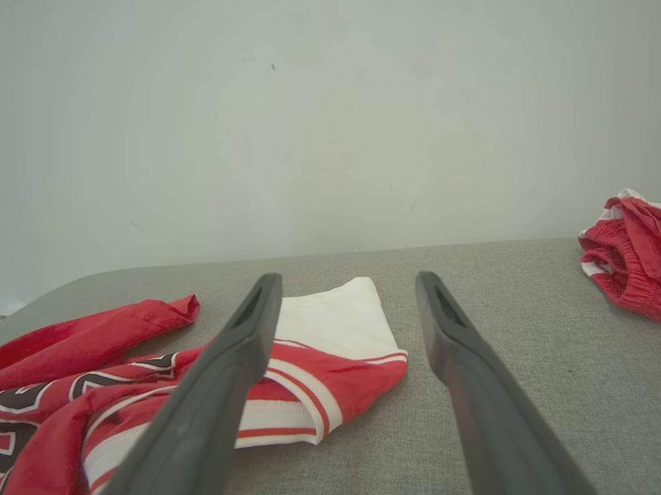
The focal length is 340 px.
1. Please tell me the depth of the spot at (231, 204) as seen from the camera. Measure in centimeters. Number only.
62.6
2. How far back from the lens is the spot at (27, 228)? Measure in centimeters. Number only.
81.9
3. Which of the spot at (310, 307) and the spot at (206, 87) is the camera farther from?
spot at (206, 87)
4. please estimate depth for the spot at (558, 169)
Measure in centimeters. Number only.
44.6
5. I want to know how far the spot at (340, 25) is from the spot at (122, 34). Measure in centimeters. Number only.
35.9
